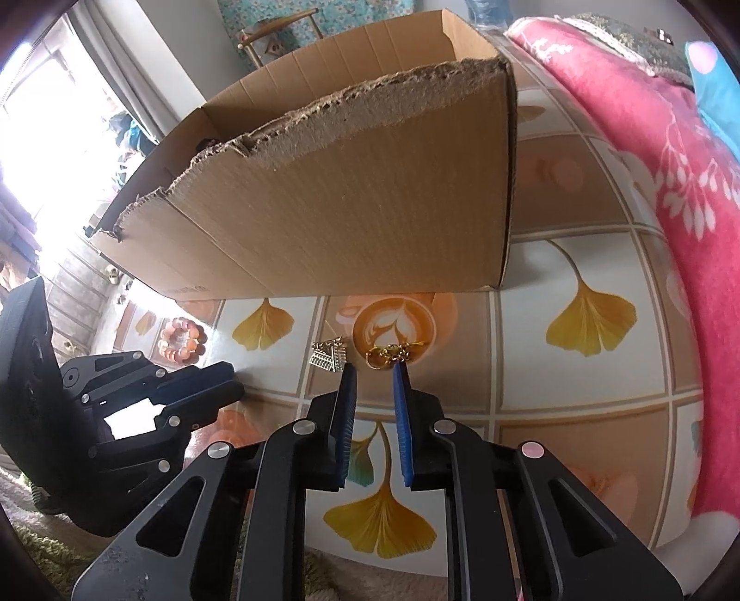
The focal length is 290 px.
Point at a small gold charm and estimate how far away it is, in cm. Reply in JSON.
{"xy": [329, 353], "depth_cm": 15.4}
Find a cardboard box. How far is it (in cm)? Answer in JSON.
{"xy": [381, 186], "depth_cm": 8.8}
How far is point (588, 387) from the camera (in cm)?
10.0
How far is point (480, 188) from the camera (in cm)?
8.2
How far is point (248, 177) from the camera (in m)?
0.087
